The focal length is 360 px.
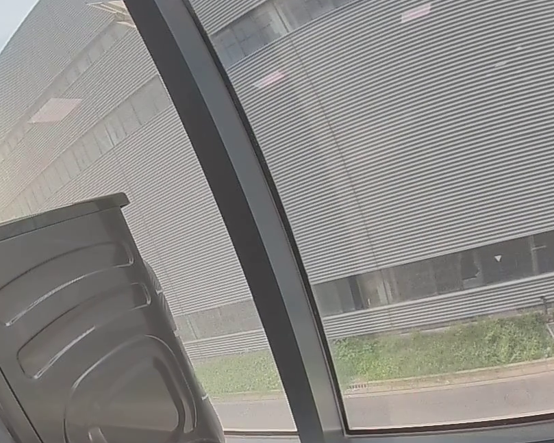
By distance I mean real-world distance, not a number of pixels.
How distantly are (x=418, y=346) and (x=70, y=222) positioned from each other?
784mm

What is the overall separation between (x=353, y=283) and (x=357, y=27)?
538mm

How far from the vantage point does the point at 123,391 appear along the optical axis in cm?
49.0

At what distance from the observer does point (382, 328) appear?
2.734 feet

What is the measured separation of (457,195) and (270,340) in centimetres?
49.1

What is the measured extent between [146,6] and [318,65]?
36.4cm

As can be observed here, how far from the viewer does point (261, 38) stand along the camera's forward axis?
77.7cm

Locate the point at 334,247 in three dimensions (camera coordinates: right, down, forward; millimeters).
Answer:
(130, 56, 837)

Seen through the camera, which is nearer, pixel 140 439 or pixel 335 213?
pixel 140 439

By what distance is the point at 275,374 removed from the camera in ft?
3.062

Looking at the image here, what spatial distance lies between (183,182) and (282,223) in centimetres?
27.4

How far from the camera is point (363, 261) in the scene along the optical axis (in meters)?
0.822

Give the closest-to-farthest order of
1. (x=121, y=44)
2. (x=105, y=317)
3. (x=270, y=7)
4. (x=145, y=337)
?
(x=105, y=317), (x=145, y=337), (x=270, y=7), (x=121, y=44)

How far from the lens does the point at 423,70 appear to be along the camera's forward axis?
714mm

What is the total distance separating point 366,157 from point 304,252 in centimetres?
25.2

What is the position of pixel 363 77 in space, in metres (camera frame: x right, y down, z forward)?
(0.180, -0.290, 0.745)

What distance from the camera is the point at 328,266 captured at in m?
0.851

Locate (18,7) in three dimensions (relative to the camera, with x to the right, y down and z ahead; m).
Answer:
(-0.773, -0.792, 0.947)

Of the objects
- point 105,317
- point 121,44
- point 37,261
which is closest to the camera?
point 37,261

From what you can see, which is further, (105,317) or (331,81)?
(331,81)

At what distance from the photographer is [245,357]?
952 millimetres

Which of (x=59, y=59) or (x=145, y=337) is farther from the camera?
(x=59, y=59)

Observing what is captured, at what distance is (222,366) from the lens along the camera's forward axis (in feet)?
3.220
